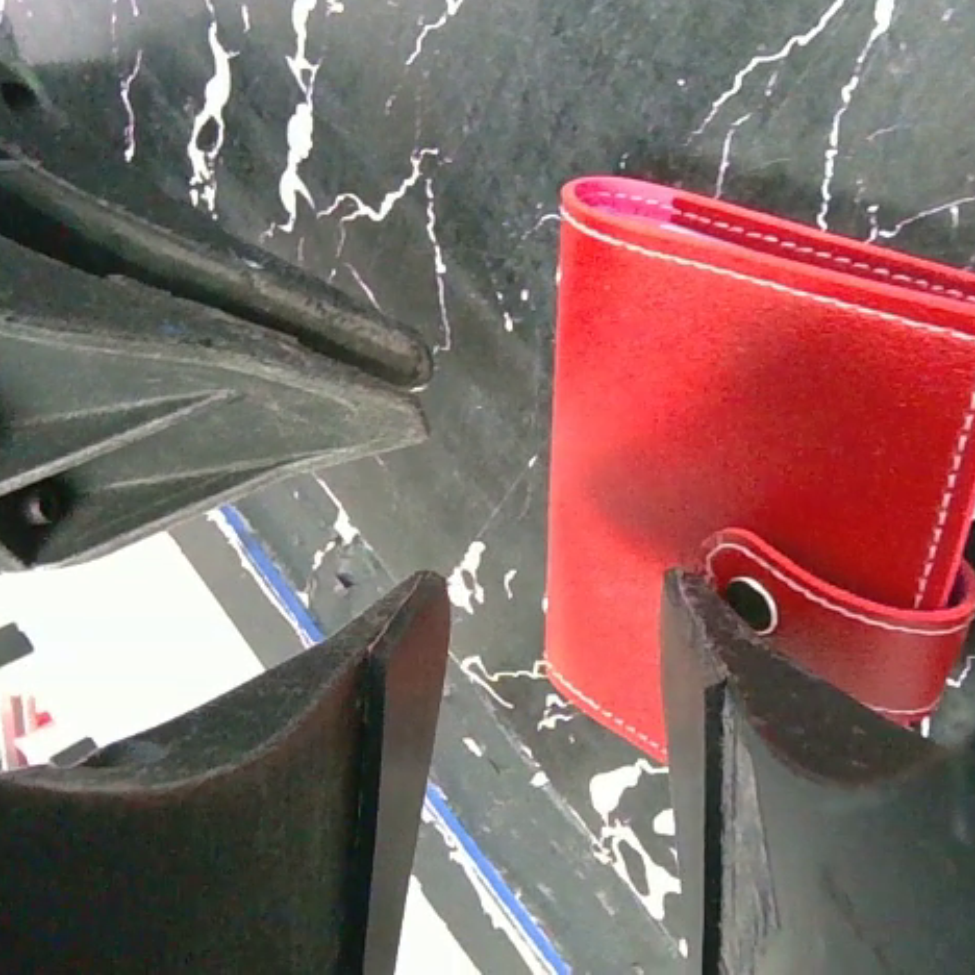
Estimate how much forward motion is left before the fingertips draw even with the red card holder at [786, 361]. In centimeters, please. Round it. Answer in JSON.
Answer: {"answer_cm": 1}
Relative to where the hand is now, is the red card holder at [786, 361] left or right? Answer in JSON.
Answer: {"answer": "right"}
